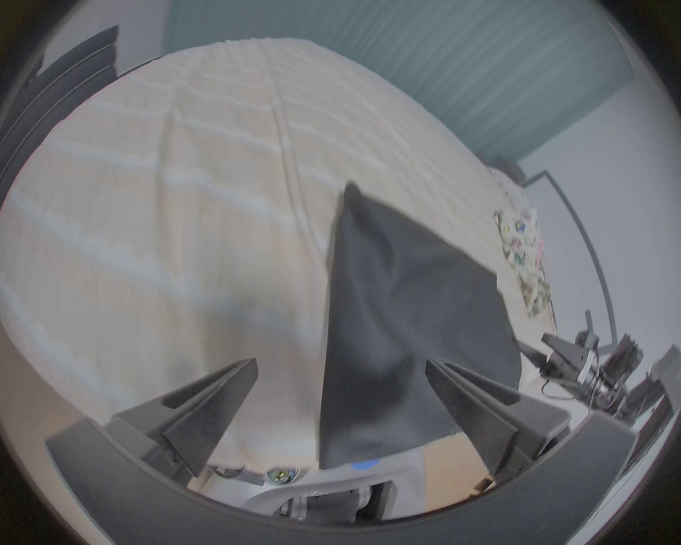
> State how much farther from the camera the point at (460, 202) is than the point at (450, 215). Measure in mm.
63
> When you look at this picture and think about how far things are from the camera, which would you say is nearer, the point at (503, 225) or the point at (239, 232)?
point at (239, 232)
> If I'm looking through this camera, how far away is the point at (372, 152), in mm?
234
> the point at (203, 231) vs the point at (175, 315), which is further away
point at (203, 231)
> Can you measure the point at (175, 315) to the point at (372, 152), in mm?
286
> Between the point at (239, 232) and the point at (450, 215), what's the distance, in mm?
323
